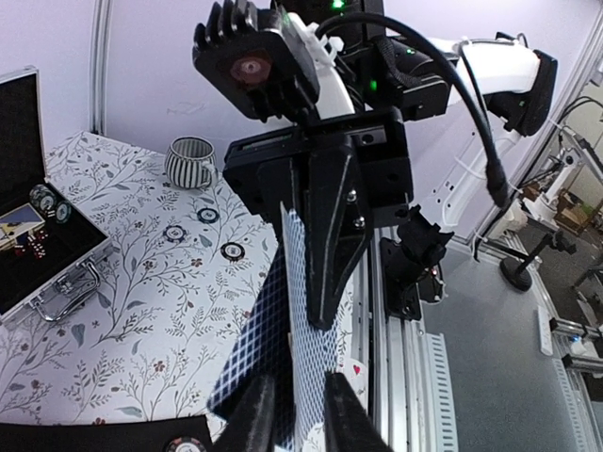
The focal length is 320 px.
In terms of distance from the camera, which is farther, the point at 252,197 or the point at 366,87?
the point at 366,87

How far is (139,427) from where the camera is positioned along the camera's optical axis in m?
0.264

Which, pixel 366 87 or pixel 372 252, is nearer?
pixel 366 87

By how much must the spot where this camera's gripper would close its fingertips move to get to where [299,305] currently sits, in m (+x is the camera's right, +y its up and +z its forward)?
(0.000, 0.019, 0.029)

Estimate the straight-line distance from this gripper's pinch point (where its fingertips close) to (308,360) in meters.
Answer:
0.024

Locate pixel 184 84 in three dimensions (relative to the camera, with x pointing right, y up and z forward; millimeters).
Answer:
(-253, 304, 635)

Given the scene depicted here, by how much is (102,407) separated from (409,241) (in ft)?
1.633

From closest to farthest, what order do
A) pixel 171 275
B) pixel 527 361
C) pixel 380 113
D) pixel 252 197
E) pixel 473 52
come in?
pixel 380 113, pixel 252 197, pixel 473 52, pixel 171 275, pixel 527 361

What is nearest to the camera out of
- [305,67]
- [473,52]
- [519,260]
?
[305,67]

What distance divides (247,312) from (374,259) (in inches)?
11.31

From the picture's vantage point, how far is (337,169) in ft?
0.465

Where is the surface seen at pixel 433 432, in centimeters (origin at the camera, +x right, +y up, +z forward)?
(18.6, -29.1, 35.2)

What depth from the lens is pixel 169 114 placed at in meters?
0.682

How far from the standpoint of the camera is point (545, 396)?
0.433m

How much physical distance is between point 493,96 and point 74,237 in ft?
2.102

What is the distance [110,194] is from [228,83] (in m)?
0.521

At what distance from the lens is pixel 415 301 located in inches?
21.16

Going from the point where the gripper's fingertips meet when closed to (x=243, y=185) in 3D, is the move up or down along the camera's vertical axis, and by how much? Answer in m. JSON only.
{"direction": "up", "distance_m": 0.072}

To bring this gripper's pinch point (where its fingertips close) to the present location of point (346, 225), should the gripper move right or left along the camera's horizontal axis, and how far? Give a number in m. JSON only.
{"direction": "right", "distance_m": 0.024}

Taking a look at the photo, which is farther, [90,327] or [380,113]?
[90,327]

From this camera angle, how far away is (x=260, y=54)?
9.9 centimetres

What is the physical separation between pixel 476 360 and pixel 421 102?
0.471m

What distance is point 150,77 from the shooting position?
0.631m

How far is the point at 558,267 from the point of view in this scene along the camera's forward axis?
2661 mm

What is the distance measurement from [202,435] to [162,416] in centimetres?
4.9

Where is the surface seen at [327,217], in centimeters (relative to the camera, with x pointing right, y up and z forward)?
(1.2, 0.2, 13.7)

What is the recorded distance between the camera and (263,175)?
15.5 centimetres
